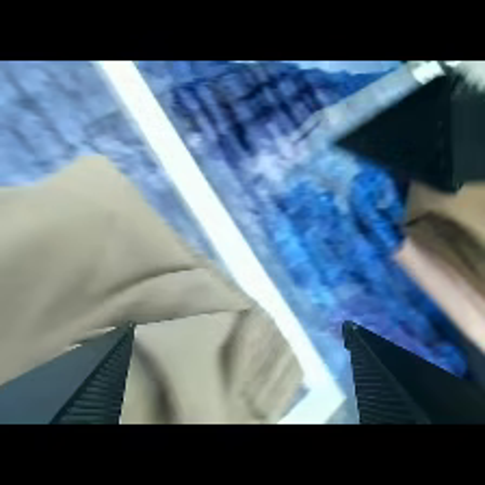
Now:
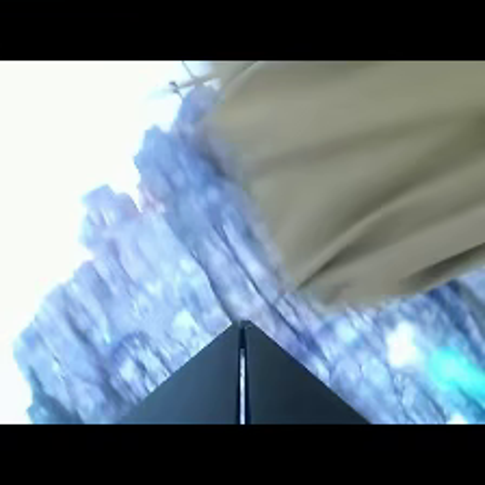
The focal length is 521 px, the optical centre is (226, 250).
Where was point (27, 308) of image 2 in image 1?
out of view
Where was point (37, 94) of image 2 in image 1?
out of view
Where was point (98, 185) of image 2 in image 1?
out of view
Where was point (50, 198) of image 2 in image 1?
out of view
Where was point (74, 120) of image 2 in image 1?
out of view
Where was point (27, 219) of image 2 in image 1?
out of view
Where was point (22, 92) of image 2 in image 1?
out of view
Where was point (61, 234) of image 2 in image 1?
out of view
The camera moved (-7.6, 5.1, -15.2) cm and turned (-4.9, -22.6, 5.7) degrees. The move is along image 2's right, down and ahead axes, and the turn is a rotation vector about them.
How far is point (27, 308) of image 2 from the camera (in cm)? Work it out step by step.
In image 1: out of view, so can't triangulate
Estimated depth ≈ 44.9 cm
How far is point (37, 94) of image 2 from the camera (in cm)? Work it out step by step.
In image 1: out of view, so can't triangulate
Estimated depth ≈ 50.5 cm
